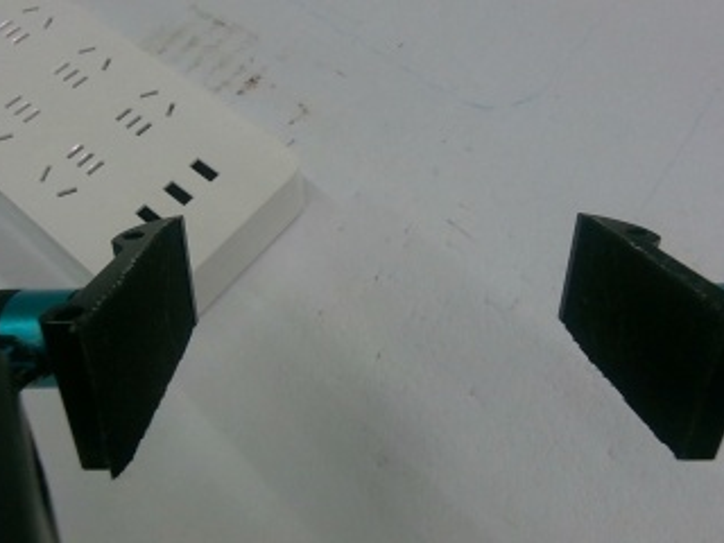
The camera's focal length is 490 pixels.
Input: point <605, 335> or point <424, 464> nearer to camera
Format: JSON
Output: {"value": "point <605, 335>"}
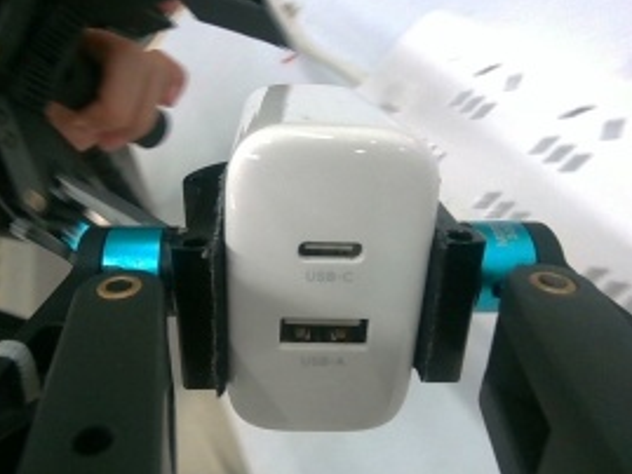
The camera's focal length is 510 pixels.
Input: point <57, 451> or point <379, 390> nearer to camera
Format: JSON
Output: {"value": "point <57, 451>"}
